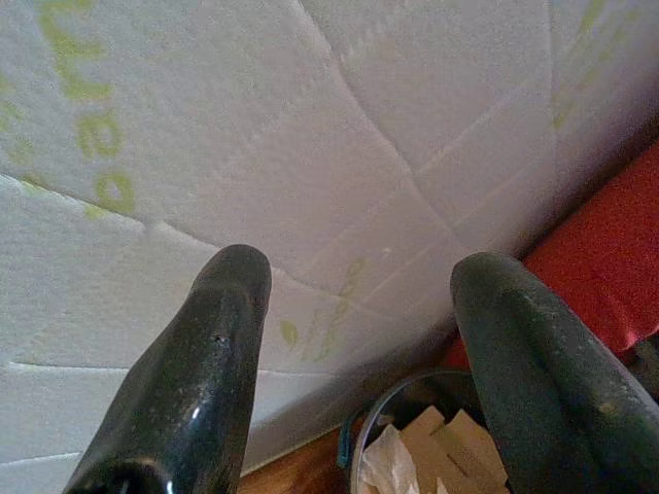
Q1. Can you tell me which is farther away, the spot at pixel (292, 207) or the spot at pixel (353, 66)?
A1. The spot at pixel (292, 207)

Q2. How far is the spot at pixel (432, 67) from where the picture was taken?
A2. About 23.3cm

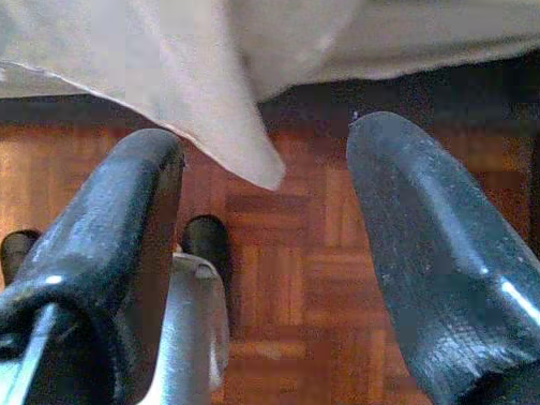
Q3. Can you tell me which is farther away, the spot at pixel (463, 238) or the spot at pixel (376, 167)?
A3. The spot at pixel (376, 167)

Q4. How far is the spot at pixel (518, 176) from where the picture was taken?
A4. About 74.1cm

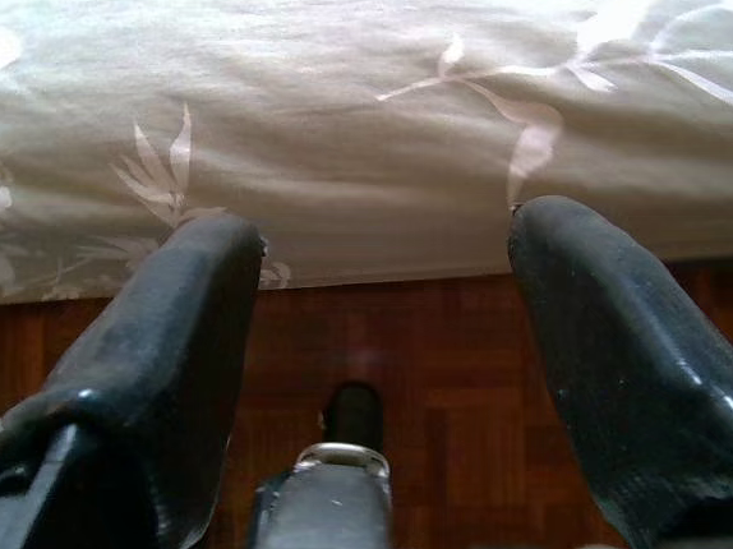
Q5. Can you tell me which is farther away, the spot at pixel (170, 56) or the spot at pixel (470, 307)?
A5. The spot at pixel (470, 307)

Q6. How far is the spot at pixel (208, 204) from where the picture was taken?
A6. About 27.7cm

